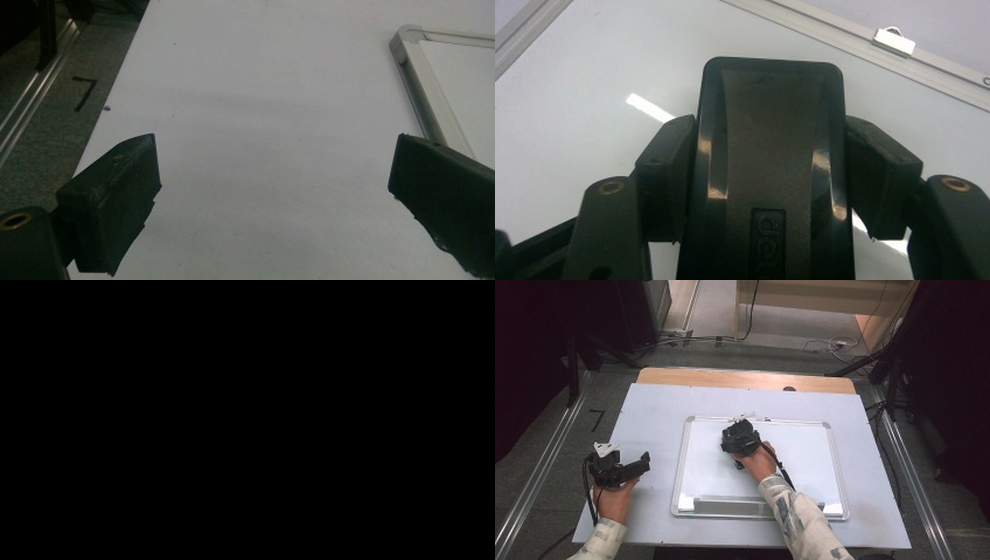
- sensor-to-pixel [870, 24] distance: 15 centimetres.
- measured depth of pixel [673, 148]: 7 centimetres.
- pixel [823, 133] compared to the small white clip located at [895, 41], nearer: Pixel [823, 133].
- pixel [934, 28] z distance from camera: 15 centimetres.
